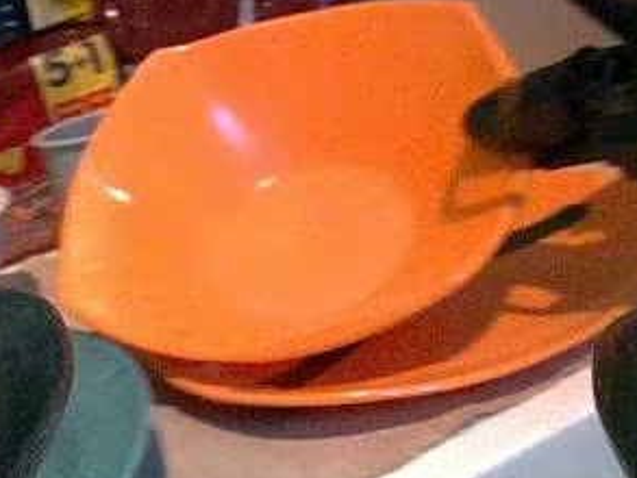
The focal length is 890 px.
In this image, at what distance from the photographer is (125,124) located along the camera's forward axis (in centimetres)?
38.9

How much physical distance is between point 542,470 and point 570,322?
0.06 meters

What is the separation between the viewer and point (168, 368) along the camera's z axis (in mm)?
306

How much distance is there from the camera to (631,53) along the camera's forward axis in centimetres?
25.2

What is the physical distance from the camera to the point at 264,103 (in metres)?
0.41

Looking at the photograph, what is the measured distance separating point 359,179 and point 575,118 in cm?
12.5

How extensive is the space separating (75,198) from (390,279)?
13.4 centimetres

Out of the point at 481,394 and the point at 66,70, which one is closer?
the point at 481,394

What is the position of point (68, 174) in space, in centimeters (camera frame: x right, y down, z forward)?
(-12.9, -3.3, 45.2)

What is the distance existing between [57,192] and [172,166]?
0.340ft

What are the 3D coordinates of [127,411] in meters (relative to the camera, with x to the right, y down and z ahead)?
(-0.057, 0.052, 0.261)

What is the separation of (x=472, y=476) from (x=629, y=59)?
12.5 cm

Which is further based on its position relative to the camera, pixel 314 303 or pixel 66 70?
pixel 66 70

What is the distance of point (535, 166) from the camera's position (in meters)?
0.30

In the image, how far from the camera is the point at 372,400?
26.8 centimetres

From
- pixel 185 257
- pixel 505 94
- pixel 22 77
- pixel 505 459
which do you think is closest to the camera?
pixel 505 459

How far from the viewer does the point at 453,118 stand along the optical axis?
1.154 ft

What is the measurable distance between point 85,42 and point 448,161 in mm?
284

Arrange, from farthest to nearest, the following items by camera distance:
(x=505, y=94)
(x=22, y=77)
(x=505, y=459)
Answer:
(x=22, y=77) > (x=505, y=94) > (x=505, y=459)

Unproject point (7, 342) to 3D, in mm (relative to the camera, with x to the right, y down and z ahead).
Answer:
(-30, 10, 83)

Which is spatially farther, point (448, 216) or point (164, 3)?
point (164, 3)

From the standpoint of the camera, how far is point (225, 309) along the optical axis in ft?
1.12

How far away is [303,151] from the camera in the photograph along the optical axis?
0.40 m
